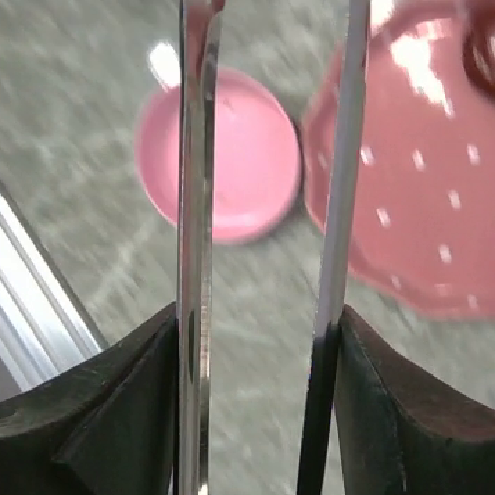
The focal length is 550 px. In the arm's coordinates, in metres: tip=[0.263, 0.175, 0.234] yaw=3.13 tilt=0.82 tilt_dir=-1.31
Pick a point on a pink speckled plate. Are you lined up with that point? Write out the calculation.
Pink speckled plate: pixel (494, 208)
Going straight down, the gripper lands at: (367, 245)
Offset right in the picture ≈ 0.076 m
Offset up in the picture ≈ 0.024 m
Picture right, in the arm's axes = (cos(yaw), sin(yaw)) = (cos(3.13), sin(3.13)) = (-1.000, 0.012)
Picture up, in the arm's axes = (-sin(yaw), cos(yaw)) = (-0.012, -1.000)
Move = offset right × picture right + offset up × picture up = 0.076 × (-1.000, 0.012) + 0.024 × (-0.012, -1.000) = (-0.076, -0.023) m
Target = tip + move = (0.263, 0.175) + (-0.076, -0.023) = (0.187, 0.152) m
Length of the move = √((-0.076)² + (-0.023)²) = 0.079 m
Lined up (within 0.02 m)? 0.079 ≥ 0.02, so no
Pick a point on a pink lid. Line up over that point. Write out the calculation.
Pink lid: pixel (257, 144)
Going straight down, the gripper lands at: (367, 245)
Offset right in the picture ≈ -0.075 m
Offset up in the picture ≈ 0.066 m
Picture right, in the arm's axes = (cos(yaw), sin(yaw)) = (cos(3.13), sin(3.13)) = (-1.000, 0.012)
Picture up, in the arm's axes = (-sin(yaw), cos(yaw)) = (-0.012, -1.000)
Move = offset right × picture right + offset up × picture up = -0.075 × (-1.000, 0.012) + 0.066 × (-0.012, -1.000) = (0.074, -0.067) m
Target = tip + move = (0.263, 0.175) + (0.074, -0.067) = (0.337, 0.108) m
Length of the move = √(0.074² + (-0.067)²) = 0.100 m
Lined up already (within 0.02 m)? 0.100 ≥ 0.02, so no
